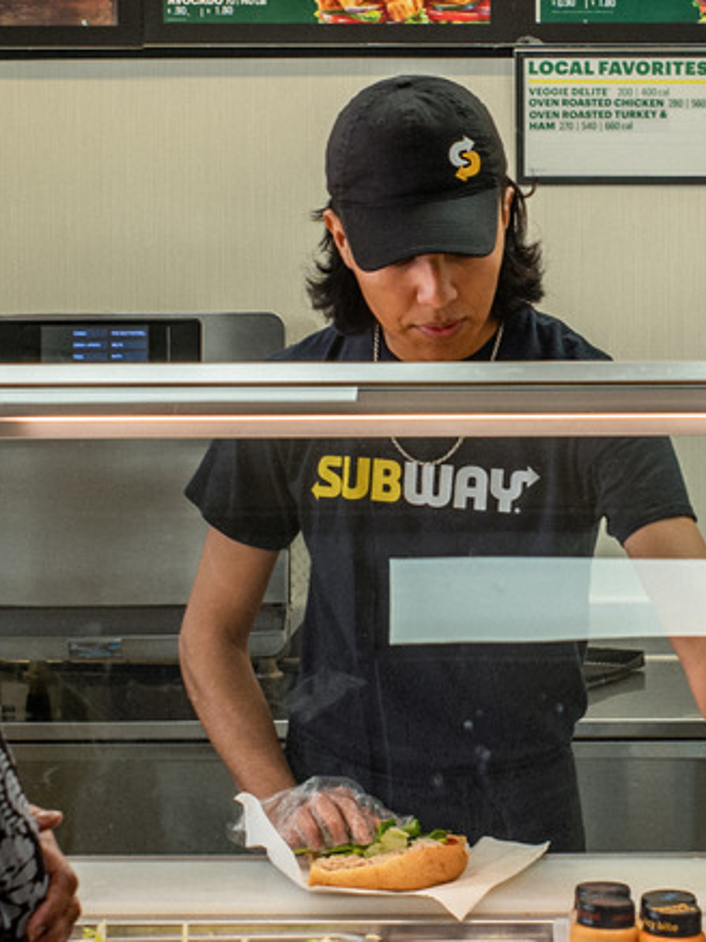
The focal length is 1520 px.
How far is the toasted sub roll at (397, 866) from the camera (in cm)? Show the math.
Endpoints: (308, 883), (468, 853)
Real span ≈ 16.2 cm
Span in the image = √((468 − 308)² + (883 − 853)²) = 163 px
Depth = focal length × real span / span in the image = 1520 × 16.2 / 163 = 151.1 cm
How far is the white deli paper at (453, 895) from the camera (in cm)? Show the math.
Endpoints: (234, 797), (546, 851)
Real span ≈ 33.0 cm
Span in the image = √((546 − 234)² + (851 − 797)²) = 317 px
Depth = focal length × real span / span in the image = 1520 × 33.0 / 317 = 158.2 cm
